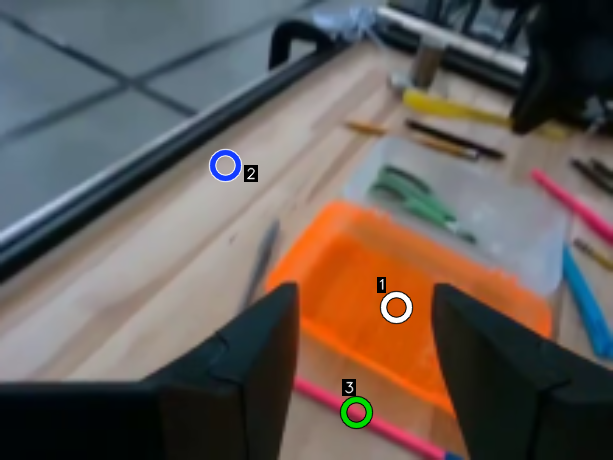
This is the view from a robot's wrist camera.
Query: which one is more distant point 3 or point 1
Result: point 1
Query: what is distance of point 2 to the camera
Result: 45.8 cm
